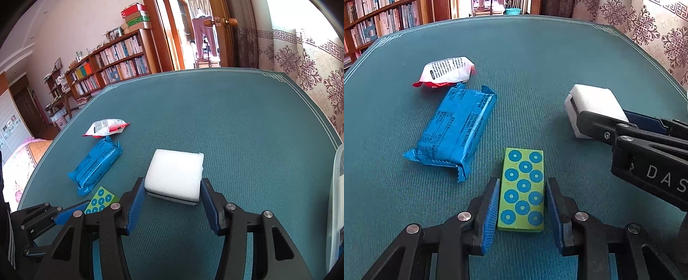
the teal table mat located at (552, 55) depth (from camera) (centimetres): 26.3
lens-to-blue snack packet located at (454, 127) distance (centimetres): 13.4
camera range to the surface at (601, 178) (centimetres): 13.6
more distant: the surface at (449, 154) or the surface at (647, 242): surface at (449, 154)
